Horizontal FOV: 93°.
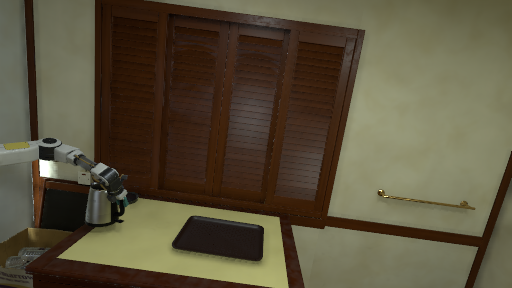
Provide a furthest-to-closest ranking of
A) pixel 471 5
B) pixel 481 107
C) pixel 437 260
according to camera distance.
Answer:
1. pixel 437 260
2. pixel 481 107
3. pixel 471 5

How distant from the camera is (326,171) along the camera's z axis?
5.415 feet

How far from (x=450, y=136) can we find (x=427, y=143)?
0.149 m

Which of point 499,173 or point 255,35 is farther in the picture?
point 499,173

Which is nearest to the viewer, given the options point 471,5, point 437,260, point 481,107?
point 471,5

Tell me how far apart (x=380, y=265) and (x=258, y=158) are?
1.193 m

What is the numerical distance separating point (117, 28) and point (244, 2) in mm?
805

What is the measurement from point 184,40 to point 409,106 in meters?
1.495

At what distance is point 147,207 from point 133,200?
0.108 m

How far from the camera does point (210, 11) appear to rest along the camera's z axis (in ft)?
4.841

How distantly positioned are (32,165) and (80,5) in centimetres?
112.5

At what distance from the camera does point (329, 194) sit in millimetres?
1675

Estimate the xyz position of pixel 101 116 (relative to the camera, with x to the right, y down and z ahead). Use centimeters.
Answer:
(-102.5, -18.2, 162.3)

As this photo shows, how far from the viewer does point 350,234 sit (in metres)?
1.747

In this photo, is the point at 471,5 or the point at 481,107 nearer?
the point at 471,5

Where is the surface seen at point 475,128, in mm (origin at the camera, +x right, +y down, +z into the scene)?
(1417, -100, 1580)

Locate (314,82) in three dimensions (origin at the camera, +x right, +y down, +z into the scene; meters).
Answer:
(0.372, -0.391, 1.555)

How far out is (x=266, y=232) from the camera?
1.447 m

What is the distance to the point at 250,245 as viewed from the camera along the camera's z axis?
129.6cm

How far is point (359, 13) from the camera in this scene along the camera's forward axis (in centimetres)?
147.0

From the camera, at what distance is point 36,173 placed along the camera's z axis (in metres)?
1.712

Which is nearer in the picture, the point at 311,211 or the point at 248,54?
the point at 248,54

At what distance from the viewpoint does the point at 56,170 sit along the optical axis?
171.7cm
